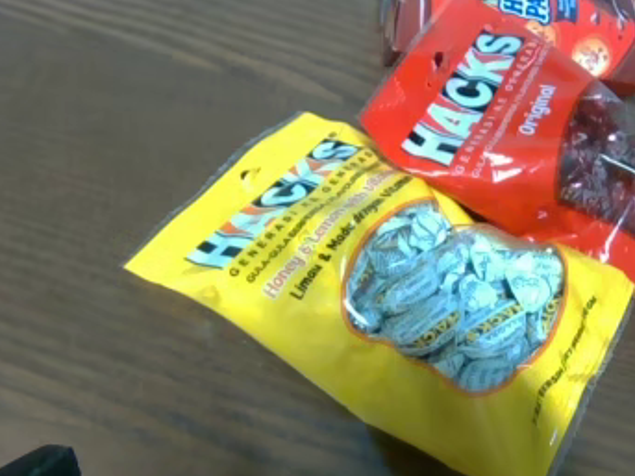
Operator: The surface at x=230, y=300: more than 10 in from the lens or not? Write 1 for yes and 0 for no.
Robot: 0
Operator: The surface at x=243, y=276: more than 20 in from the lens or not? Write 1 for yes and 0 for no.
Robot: 0
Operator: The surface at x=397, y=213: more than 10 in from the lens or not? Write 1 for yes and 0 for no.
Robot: 0
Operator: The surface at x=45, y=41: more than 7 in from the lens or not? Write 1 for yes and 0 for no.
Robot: 1
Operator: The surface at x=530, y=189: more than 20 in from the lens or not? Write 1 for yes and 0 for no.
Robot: 0
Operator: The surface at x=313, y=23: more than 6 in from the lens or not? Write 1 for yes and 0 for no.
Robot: 1
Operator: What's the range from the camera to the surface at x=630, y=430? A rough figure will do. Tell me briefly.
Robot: It's about 8 in away.
